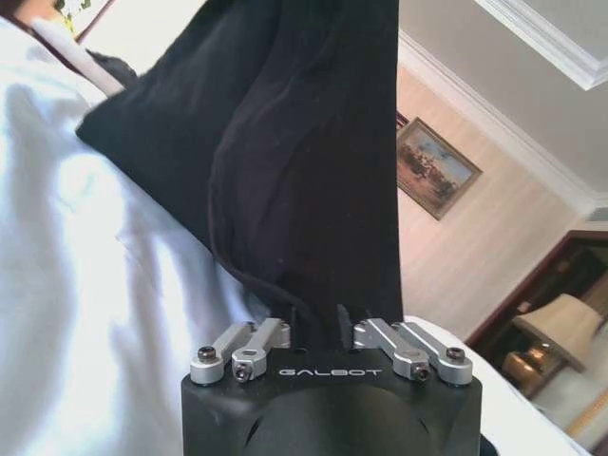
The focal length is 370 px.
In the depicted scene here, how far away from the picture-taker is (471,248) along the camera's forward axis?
136.57 inches

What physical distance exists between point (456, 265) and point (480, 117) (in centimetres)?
139.8

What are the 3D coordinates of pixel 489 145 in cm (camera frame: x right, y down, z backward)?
(176.0, -79.2, -344.2)

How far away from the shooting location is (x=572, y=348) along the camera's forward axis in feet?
6.74

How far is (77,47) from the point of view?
3028 millimetres

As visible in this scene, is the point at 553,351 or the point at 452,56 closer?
the point at 553,351

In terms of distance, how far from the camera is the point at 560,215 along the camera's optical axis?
11.157 feet

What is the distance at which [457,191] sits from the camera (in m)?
3.47

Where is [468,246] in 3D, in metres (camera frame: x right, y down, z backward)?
(1.575, 0.147, -3.471)

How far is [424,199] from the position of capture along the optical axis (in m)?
3.49

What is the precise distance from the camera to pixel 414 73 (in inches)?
137.09

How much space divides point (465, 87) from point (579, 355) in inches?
95.67

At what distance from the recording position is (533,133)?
10.731ft

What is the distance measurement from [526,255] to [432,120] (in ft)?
5.02

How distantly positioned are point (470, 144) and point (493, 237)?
88.6 centimetres

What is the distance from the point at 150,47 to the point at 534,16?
10.735 feet

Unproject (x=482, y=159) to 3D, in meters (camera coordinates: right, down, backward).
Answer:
(1.692, -0.669, -3.449)

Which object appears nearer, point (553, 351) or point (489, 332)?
point (553, 351)

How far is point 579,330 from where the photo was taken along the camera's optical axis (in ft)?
6.84

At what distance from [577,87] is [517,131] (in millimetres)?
887
